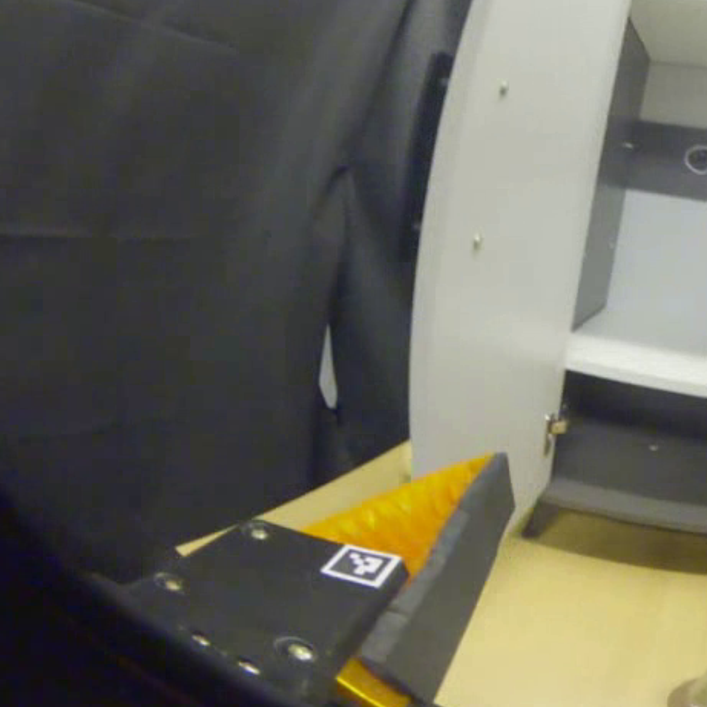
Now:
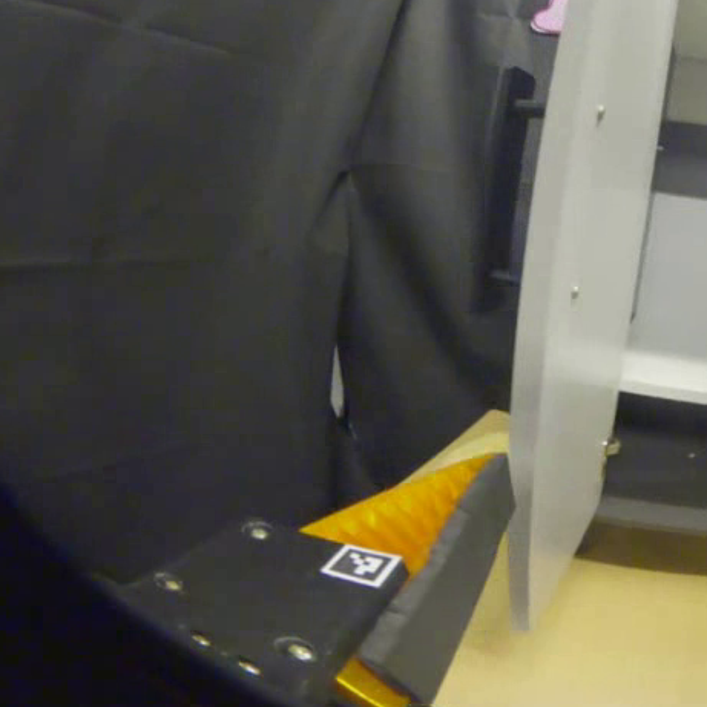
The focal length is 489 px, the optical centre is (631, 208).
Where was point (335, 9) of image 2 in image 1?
[340, 14]
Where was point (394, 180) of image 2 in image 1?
[390, 176]
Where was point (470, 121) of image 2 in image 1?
hidden
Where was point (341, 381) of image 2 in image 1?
[331, 366]
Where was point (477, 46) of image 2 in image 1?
hidden
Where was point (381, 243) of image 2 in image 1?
[375, 236]
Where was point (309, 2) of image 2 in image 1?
[315, 6]
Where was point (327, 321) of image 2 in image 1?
[320, 309]
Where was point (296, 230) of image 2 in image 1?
[295, 220]
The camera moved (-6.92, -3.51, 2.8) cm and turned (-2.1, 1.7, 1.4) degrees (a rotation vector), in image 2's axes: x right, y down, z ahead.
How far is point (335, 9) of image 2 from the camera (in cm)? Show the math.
Same point in image 1: (340, 14)
Lens distortion: too large to triangulate
Depth: about 82.6 cm
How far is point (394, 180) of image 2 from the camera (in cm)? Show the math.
Same point in image 1: (390, 176)
Lens distortion: too large to triangulate
Depth: about 97.6 cm
